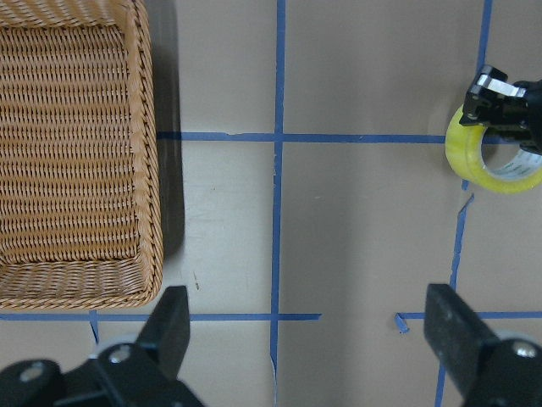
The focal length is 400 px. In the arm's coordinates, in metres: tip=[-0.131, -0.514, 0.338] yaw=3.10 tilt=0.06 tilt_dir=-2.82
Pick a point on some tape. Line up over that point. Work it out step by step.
Tape: at (520, 175)
Going straight down, the gripper lands at: (277, 184)
Error right in the image ≈ 0.269 m
Error up in the image ≈ 0.010 m
Image right, in the arm's axes = (cos(yaw), sin(yaw)) = (cos(3.10), sin(3.10)) = (-0.999, 0.042)
Image up, in the arm's axes = (-sin(yaw), cos(yaw)) = (-0.042, -0.999)
Move = error right × image right + error up × image up = 0.269 × (-0.999, 0.042) + 0.010 × (-0.042, -0.999) = (-0.269, 0.001) m
Target = tip + move = (-0.131, -0.514) + (-0.269, 0.001) = (-0.400, -0.513) m
Length of the move = √((-0.269)² + 0.001²) = 0.269 m
Lined up before the move (within 0.02 m)? 0.269 ≥ 0.02, so no
